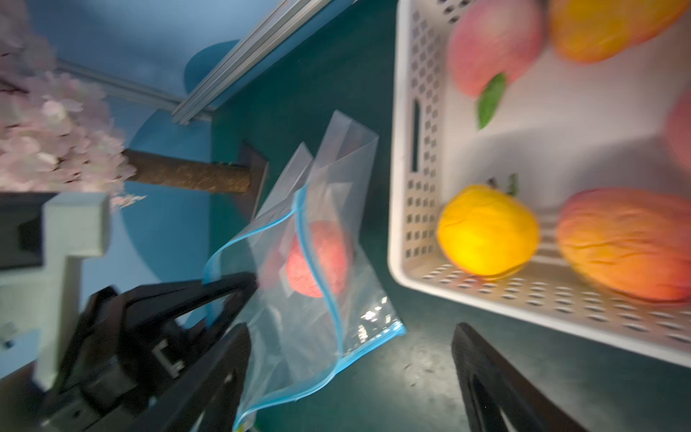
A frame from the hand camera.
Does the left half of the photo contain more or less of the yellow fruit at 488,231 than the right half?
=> less
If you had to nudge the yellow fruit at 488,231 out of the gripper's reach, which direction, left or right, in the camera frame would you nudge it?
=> right
